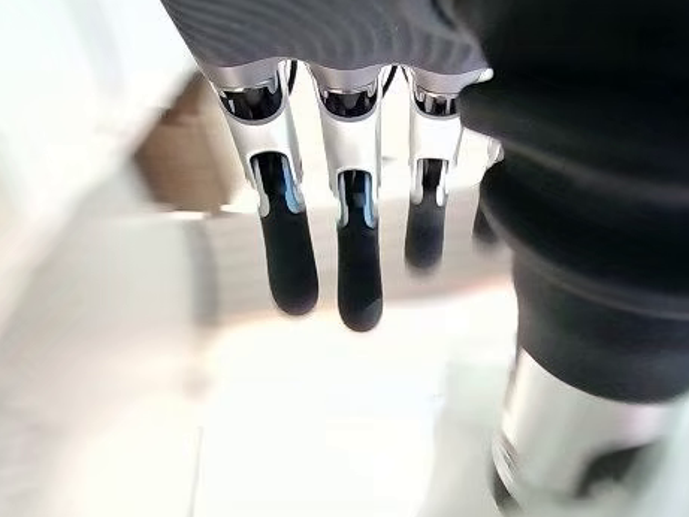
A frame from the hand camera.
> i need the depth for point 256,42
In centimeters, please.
That's 8.0 centimeters.
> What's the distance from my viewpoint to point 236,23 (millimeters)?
It's about 74 millimeters away.
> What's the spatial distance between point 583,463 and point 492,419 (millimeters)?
Straight line: 53 millimeters.
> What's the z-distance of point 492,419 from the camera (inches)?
Roughly 7.0 inches.
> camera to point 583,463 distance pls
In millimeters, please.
It's roughly 126 millimeters from the lens.
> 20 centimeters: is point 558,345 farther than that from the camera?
No
